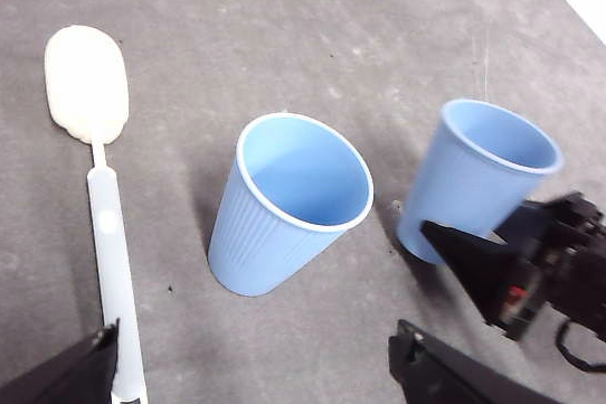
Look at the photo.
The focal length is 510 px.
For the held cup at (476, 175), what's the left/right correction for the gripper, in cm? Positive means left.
-14.1
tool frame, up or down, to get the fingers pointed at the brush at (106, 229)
down
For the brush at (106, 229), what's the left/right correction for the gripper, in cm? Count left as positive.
9.4
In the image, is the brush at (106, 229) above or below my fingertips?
above
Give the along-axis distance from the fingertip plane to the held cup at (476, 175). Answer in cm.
20.5
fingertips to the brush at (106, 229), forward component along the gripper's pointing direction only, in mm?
183
